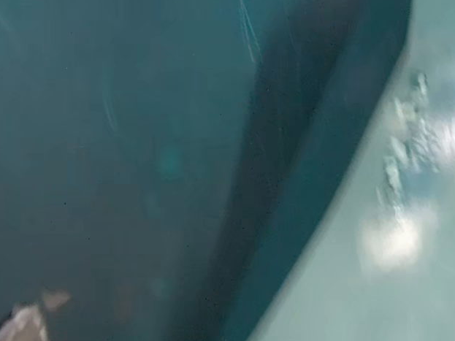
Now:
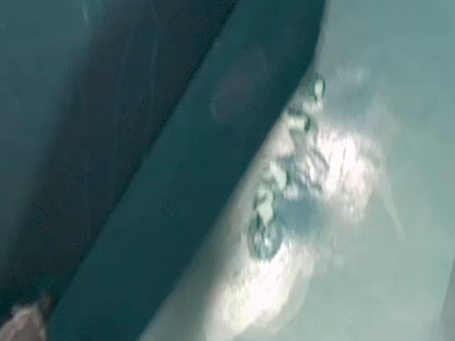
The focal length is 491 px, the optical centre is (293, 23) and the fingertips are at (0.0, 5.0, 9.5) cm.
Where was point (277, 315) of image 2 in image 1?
[412, 254]
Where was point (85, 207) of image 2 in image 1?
[267, 176]
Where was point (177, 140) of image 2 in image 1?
[320, 125]
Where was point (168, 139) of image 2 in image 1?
[314, 127]
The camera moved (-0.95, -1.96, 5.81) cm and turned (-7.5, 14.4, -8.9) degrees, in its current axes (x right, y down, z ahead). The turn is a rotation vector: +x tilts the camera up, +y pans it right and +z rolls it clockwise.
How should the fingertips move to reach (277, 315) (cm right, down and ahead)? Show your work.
In image 1: (412, 254)
Lens distortion: small
With the camera's turn undone = (412, 254) rotated by (7.5, -14.4, 8.9) degrees = (254, 181)
Disparity in y = 181 - 315 = -134 px
Pixels from centre = 181 - 23 = 158 px
Depth = (focal length · move down - pixels from centre · move ahead) / disparity = (491 · (-1.96) - 158 · 5.81) / (-134) = (-962.36 - 917.98) / (-134) = -1880.34 / (-134) = 14.0 cm
Right of the camera ≈ -0.4 cm
Down from the camera ≈ 7.7 cm
Offset = (right, down, depth) - fingertips = (-0.4, 7.7, 14.0) - (0.0, 5.0, 9.5) = (-0.4, 2.7, 4.5) cm
Between the fingers? no
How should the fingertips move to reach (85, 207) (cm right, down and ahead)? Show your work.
In image 1: (267, 176)
Lens distortion: small
With the camera's turn undone = (267, 176) rotated by (7.5, -14.4, 8.9) degrees = (123, 98)
Disparity in y = 98 - 207 = -109 px
Pixels from centre = 98 - 23 = 75 px
Depth = (focal length · move down - pixels from centre · move ahead) / disparity = (491 · (-1.96) - 75 · 5.81) / (-109) = (-962.36 - 435.75) / (-109) = -1398.11 / (-109) = 12.8 cm
Right of the camera ≈ -5.4 cm
Down from the camera ≈ 4.4 cm
Offset = (right, down, depth) - fingertips = (-5.4, 4.4, 12.8) - (0.0, 5.0, 9.5) = (-5.4, -0.6, 3.3) cm
Between the fingers? no
